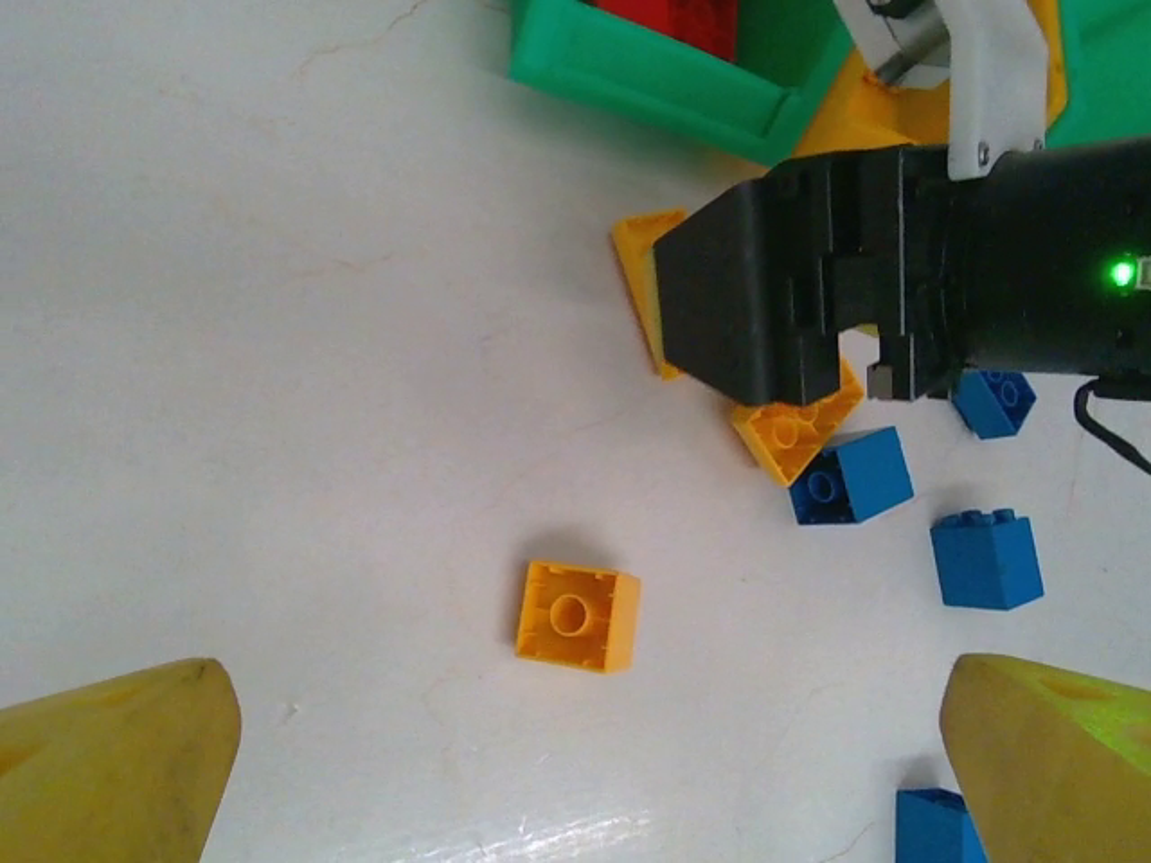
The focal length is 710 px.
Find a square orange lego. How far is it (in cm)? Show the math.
Location: (581, 612)
Edges: (522, 609), (635, 625)
Span in pixels = √((635 - 522)² + (625 - 609)²) = 114 px
Physical span ≈ 3.8 cm
Distance = focal length × physical span / span in pixels = 710 × 3.8 / 114 = 23.7 cm
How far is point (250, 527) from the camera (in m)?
0.201
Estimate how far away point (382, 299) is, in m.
0.229
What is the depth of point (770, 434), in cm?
27.8
